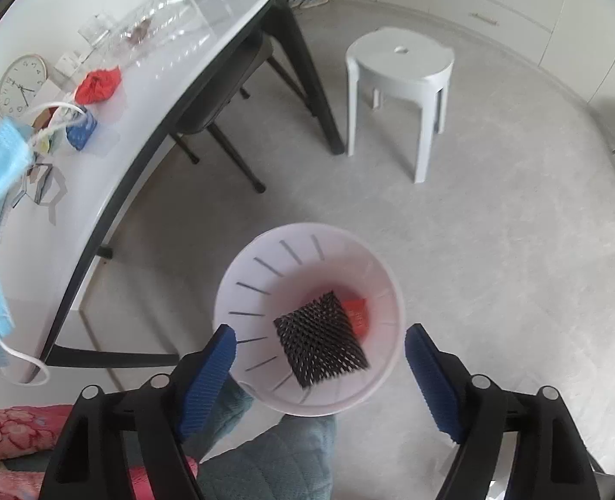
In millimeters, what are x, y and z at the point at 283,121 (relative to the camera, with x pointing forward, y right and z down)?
(1081, -108, -570)

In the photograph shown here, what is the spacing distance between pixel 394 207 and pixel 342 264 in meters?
0.50

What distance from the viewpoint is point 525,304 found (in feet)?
2.18

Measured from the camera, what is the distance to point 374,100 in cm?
97.5

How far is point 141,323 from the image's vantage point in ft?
3.26

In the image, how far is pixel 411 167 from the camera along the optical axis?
0.89 meters

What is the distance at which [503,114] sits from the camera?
0.85m

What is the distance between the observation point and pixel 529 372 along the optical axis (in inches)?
23.47

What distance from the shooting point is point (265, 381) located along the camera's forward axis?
0.34m

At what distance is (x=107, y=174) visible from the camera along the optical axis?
0.552 ft

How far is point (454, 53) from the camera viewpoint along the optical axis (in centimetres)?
100.2

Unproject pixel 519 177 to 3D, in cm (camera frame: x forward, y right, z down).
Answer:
(77.5, 82.8, -29.6)

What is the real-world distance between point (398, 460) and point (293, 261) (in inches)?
30.34

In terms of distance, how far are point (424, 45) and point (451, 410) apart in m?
0.83

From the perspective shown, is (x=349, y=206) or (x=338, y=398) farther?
(x=349, y=206)

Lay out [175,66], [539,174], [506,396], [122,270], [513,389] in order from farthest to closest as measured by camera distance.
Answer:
[122,270] → [539,174] → [513,389] → [175,66] → [506,396]

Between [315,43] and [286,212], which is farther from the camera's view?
[315,43]

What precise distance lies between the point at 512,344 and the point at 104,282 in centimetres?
184.7

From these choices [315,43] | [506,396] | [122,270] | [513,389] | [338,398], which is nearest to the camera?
[506,396]

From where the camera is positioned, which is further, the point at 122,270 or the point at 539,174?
the point at 122,270

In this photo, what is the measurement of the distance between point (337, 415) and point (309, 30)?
80.20 inches

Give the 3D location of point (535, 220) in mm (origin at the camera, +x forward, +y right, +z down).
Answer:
(721, 851, -122)

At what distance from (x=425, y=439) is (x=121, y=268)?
150.0cm
